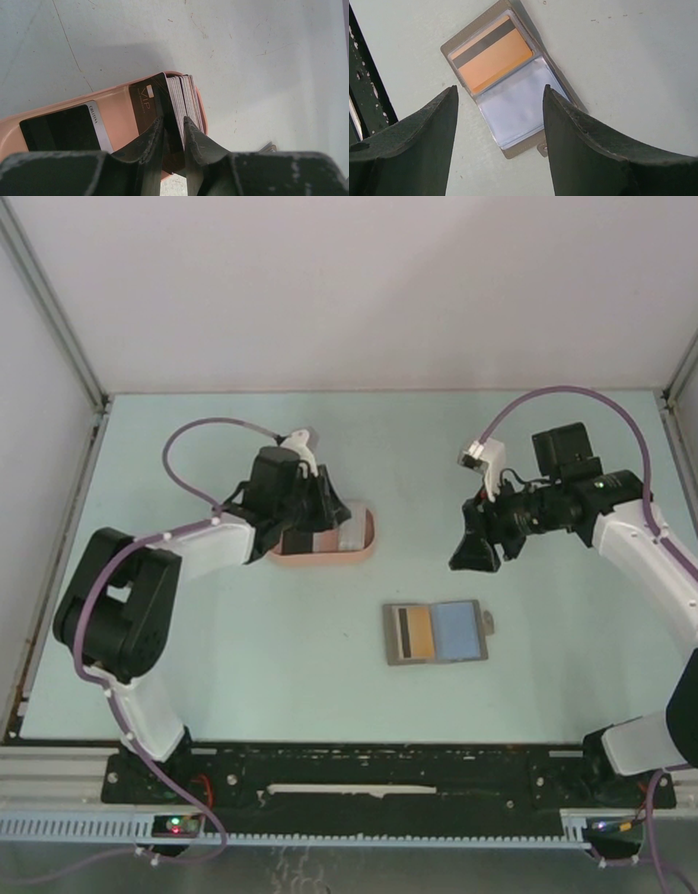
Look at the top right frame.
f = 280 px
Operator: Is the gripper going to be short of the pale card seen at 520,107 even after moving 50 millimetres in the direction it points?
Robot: yes
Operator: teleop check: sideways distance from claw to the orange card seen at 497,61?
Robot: left: 3 millimetres
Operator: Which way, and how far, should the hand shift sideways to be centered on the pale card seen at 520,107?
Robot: right: 22 millimetres
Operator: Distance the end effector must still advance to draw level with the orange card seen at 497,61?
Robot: 117 millimetres
